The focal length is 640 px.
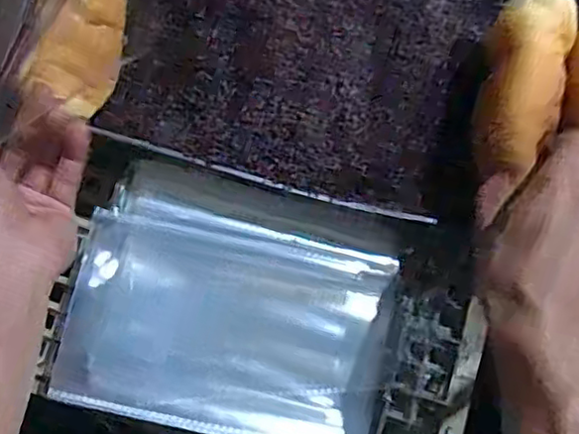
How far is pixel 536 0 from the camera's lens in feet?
1.548

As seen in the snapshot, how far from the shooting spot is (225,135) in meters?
0.478

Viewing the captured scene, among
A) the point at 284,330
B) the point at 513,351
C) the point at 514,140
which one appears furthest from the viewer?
the point at 284,330

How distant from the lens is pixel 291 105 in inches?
19.24

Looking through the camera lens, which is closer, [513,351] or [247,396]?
[513,351]

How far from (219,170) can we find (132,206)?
2.95 inches

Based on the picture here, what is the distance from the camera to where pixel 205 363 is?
0.480 metres

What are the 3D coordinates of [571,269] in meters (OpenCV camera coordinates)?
(0.145, 0.028, 0.373)

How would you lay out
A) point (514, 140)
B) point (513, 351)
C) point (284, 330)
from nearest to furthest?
point (513, 351) → point (514, 140) → point (284, 330)

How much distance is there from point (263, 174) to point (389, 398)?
0.651 feet

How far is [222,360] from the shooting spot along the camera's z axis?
48.3 centimetres

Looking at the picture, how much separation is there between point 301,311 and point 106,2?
278 mm

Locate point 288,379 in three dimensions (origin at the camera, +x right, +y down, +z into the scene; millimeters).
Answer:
(-4, 122, 485)

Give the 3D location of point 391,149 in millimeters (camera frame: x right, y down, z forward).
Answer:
(71, -50, 494)

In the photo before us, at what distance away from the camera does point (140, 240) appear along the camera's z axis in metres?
0.483

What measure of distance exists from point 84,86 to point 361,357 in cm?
28.7

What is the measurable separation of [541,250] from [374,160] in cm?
14.9

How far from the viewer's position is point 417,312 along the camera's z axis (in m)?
0.527

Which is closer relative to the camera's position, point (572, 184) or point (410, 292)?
point (572, 184)

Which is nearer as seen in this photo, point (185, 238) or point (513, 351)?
point (513, 351)

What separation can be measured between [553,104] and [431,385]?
0.226 m

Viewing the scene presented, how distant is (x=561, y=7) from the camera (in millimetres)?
468

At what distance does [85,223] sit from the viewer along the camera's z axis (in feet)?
1.538
